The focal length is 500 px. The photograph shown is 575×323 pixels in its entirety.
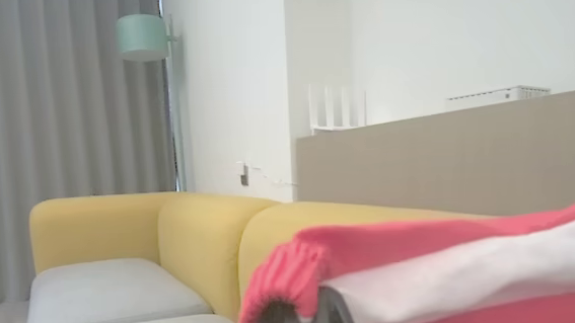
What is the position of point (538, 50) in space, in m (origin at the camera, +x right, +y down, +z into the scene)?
(0.602, -0.264, 1.229)

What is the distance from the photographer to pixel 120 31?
120.10 inches

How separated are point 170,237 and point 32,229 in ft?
2.628

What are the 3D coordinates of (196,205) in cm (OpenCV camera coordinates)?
(-37.1, 18.0, 203.9)

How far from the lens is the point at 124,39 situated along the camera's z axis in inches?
119.49

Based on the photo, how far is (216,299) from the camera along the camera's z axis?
1653 millimetres

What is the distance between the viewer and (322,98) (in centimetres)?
188.0

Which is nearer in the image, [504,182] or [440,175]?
[504,182]

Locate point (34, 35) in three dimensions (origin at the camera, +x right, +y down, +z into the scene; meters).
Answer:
(-1.599, -0.783, 3.362)

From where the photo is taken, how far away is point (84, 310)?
151.4cm

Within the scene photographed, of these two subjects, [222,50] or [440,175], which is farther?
[222,50]

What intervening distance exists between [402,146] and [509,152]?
1.116 feet

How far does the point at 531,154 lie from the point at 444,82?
64.1 cm

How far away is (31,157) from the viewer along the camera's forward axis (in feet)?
10.761

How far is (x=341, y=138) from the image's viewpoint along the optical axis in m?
1.541

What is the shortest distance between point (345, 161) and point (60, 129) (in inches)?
98.18

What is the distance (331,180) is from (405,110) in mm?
345

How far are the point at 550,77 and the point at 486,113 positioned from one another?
0.296 metres

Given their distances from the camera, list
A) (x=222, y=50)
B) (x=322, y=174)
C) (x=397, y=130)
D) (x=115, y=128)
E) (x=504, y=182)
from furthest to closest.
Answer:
(x=115, y=128) → (x=222, y=50) → (x=322, y=174) → (x=397, y=130) → (x=504, y=182)

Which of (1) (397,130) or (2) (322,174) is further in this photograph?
(2) (322,174)

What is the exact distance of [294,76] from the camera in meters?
1.868

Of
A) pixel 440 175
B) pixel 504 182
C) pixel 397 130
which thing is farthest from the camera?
pixel 397 130

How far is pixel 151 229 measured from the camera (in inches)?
102.95
